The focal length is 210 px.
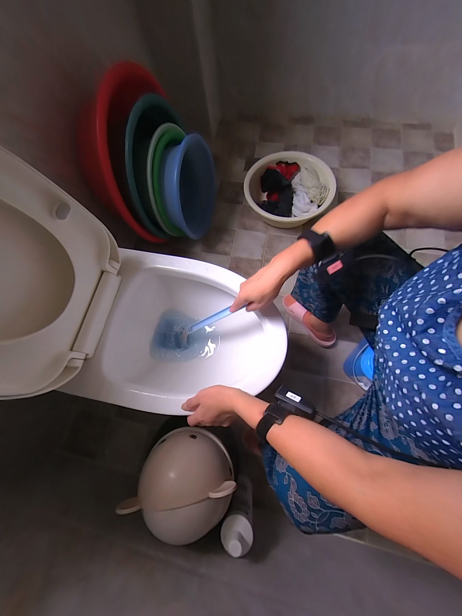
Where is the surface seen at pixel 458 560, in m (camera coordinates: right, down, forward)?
(0.185, 0.206, 0.174)

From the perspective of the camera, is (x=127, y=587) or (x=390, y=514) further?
(x=127, y=587)

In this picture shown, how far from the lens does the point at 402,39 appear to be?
806 mm

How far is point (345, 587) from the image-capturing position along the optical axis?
0.472m

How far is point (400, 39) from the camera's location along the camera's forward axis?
0.810m

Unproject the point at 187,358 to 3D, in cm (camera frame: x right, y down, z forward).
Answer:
(-12.7, 14.9, 62.8)

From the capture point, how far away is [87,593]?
352 millimetres

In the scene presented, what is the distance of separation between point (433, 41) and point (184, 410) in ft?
5.176

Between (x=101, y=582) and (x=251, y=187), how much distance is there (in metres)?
1.253

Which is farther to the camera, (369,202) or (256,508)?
(256,508)

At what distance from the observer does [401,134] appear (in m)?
1.125

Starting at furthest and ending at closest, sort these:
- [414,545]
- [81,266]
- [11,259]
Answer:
[81,266]
[11,259]
[414,545]

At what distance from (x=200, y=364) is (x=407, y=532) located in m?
0.484

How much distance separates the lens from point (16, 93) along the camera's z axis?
0.521 metres

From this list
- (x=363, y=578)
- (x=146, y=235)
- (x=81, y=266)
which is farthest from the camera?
(x=146, y=235)

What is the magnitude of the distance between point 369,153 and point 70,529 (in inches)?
69.22

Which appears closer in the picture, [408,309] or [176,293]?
[408,309]

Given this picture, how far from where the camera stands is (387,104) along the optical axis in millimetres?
1056

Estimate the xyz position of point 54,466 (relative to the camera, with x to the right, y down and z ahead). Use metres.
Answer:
(-0.586, 0.527, 0.708)

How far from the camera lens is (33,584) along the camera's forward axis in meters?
0.349

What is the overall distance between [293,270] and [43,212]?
0.454 meters

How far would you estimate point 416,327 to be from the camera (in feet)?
0.825

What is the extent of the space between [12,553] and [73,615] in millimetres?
174
